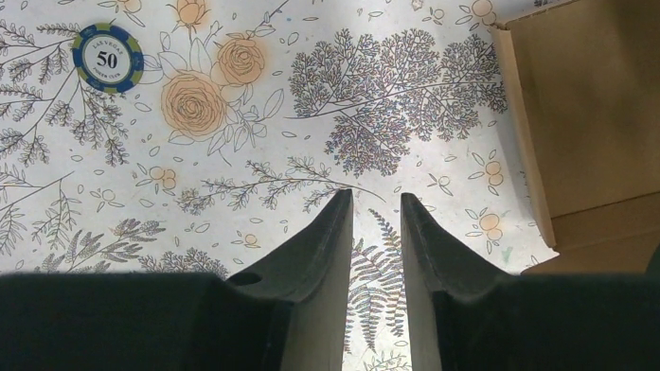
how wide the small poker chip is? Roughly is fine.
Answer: 4cm
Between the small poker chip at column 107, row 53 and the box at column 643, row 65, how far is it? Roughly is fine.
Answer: About 31cm.
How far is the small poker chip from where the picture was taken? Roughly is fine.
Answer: 23cm.
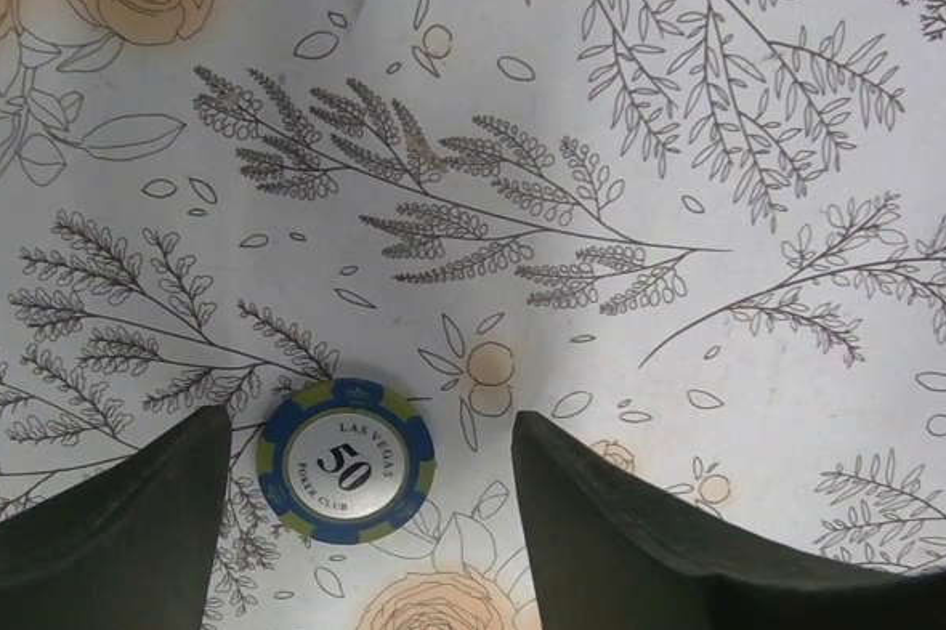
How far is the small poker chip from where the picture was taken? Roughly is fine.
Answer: 15cm.
